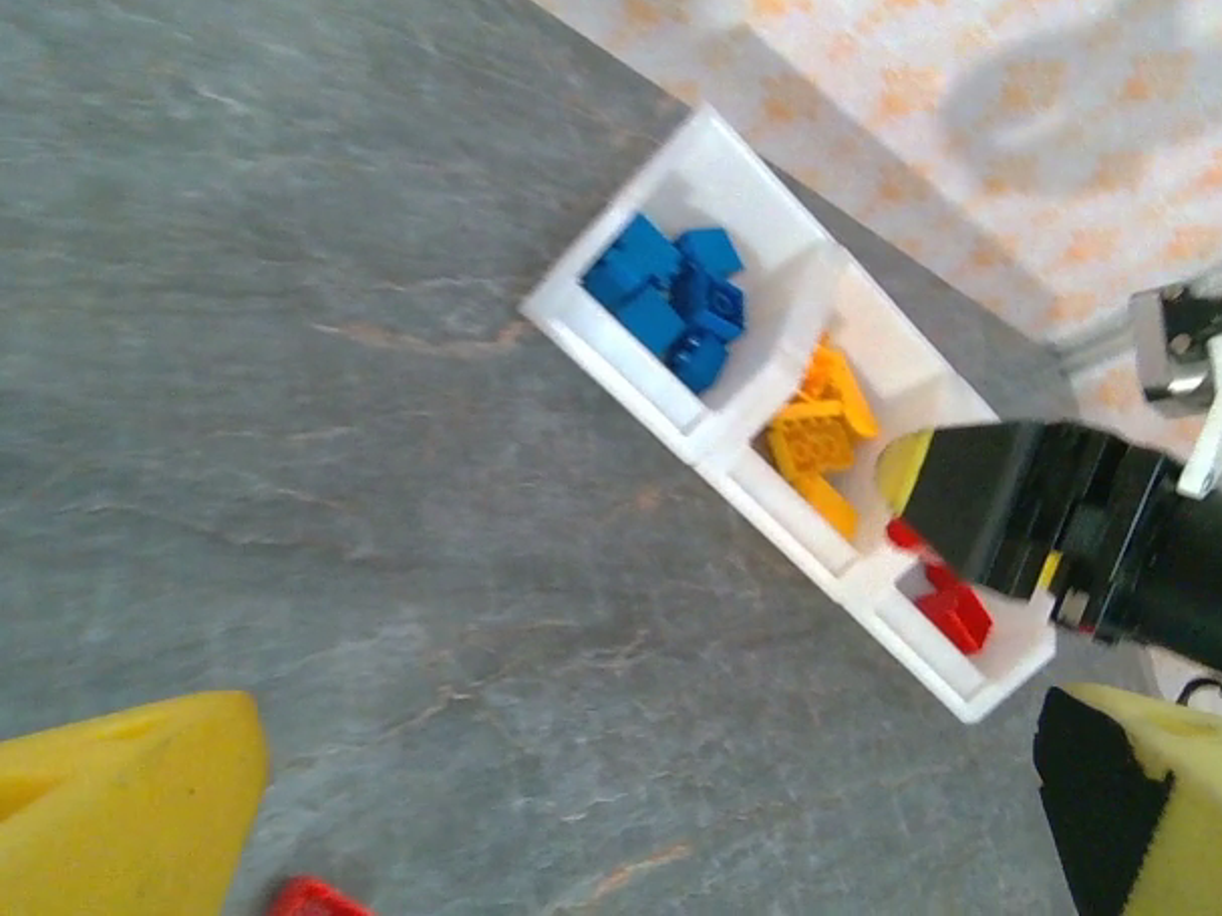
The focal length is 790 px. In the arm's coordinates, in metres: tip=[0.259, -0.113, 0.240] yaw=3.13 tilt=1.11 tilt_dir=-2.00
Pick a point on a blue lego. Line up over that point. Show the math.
Blue lego: at (709, 302)
Where the gripper would land: (204, 819)
Gap right in the picture ≈ 0.195 m
Gap up in the picture ≈ 0.272 m
Picture right, in the arm's axes = (cos(yaw), sin(yaw)) = (cos(3.13), sin(3.13)) = (-1.000, 0.012)
Picture up, in the arm's axes = (-sin(yaw), cos(yaw)) = (-0.012, -1.000)
Move = gap right * picture right + gap up * picture up = 0.195 * (-1.000, 0.012) + 0.272 * (-0.012, -1.000) = (-0.198, -0.270) m
New position = tip + move = (0.259, -0.113) + (-0.198, -0.270) = (0.061, -0.383) m
Distance to move = sqrt((-0.198)^2 + (-0.270)^2) = 0.335 m
Lined up before moving (within 0.02 m)? 0.335 >= 0.02, so no
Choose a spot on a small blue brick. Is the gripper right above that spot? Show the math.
Small blue brick: at (709, 250)
Where the gripper would land: (204, 819)
Gap right in the picture ≈ 0.202 m
Gap up in the picture ≈ 0.320 m
Picture right, in the arm's axes = (cos(yaw), sin(yaw)) = (cos(3.13), sin(3.13)) = (-1.000, 0.012)
Picture up, in the arm's axes = (-sin(yaw), cos(yaw)) = (-0.012, -1.000)
Move = gap right * picture right + gap up * picture up = 0.202 * (-1.000, 0.012) + 0.320 * (-0.012, -1.000) = (-0.206, -0.318) m
New position = tip + move = (0.259, -0.113) + (-0.206, -0.318) = (0.053, -0.431) m
Distance to move = sqrt((-0.206)^2 + (-0.318)^2) = 0.379 m
Lined up (within 0.02 m)? 0.379 >= 0.02, so no
